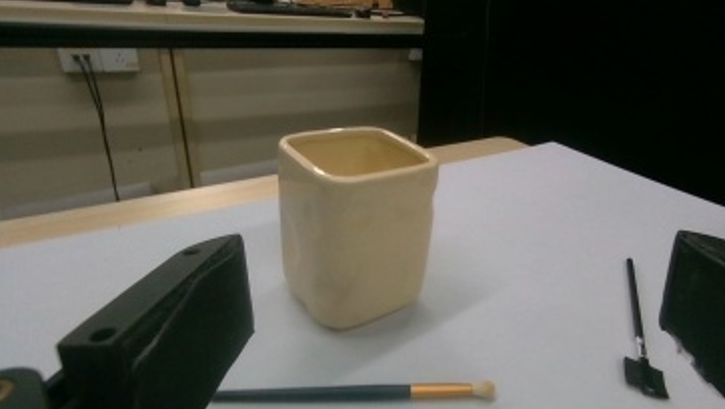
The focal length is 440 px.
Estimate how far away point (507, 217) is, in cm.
44.9
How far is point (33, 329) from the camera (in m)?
0.26
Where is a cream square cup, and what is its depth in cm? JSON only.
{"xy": [333, 215], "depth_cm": 23.5}
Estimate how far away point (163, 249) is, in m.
0.34
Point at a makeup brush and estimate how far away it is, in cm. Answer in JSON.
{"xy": [439, 389], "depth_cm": 24.3}
